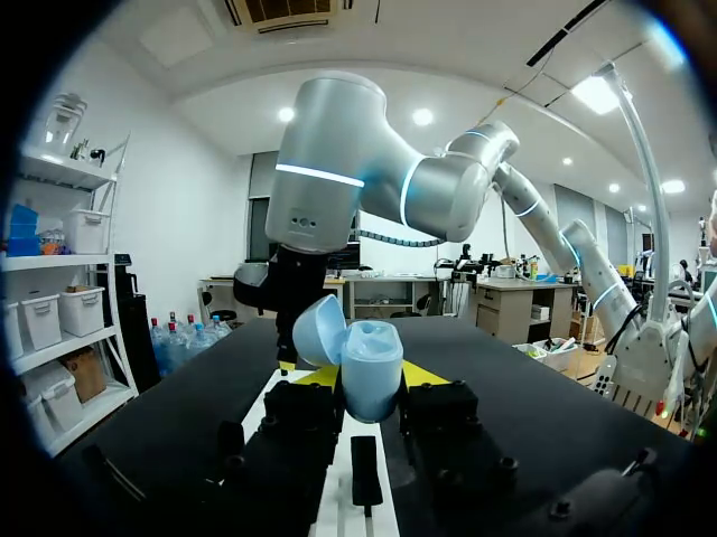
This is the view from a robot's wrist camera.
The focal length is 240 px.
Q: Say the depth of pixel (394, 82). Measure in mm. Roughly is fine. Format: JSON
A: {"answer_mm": 1513}
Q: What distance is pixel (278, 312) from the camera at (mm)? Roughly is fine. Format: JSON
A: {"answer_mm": 263}
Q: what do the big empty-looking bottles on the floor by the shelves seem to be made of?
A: clear plastic
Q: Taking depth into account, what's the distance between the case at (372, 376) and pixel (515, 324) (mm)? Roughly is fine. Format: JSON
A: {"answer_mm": 2053}
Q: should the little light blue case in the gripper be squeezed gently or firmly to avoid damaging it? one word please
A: gently
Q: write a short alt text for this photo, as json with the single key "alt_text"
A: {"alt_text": "a gripper holding a small light blue case with its lid open over a black table, with robot arms and storage shelves in the background"}
